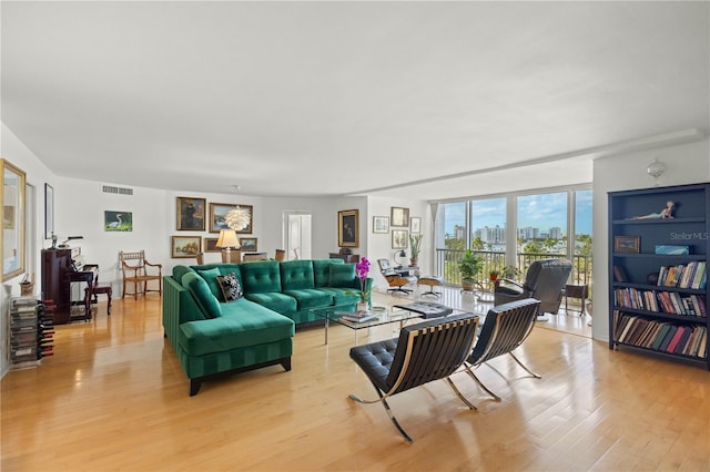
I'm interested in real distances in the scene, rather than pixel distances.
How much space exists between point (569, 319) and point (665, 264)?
6.19ft

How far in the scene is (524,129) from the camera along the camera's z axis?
10.7 feet

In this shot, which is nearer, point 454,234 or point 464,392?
point 464,392

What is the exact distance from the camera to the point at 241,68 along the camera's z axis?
6.97 feet

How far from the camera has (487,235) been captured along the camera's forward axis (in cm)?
817

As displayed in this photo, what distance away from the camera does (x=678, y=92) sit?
2445 mm

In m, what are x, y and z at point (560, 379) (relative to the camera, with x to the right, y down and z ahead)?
(1.93, 1.35, 3.15)

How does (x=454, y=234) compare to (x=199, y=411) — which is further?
(x=454, y=234)

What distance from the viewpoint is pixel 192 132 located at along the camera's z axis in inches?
136

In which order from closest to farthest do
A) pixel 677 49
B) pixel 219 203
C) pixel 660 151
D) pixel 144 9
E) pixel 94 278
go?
pixel 144 9 < pixel 677 49 < pixel 660 151 < pixel 94 278 < pixel 219 203

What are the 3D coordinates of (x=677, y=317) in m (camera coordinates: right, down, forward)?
(3.41, 0.86, 3.56)

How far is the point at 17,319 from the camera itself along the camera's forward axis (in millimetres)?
3318

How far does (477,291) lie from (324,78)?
6.74 metres

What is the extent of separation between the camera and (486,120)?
3043 millimetres

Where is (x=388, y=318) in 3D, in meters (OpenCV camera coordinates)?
(0.38, 0.93, 3.77)

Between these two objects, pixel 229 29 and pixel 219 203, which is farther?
pixel 219 203

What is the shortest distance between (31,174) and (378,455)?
16.8 feet

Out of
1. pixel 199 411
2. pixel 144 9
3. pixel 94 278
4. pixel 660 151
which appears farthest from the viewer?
pixel 94 278

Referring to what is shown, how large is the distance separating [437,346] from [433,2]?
2.01 meters

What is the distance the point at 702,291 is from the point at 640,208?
42.6 inches

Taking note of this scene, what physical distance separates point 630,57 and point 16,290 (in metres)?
5.67

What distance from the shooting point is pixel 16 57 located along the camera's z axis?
199 cm

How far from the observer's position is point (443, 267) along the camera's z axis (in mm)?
9312
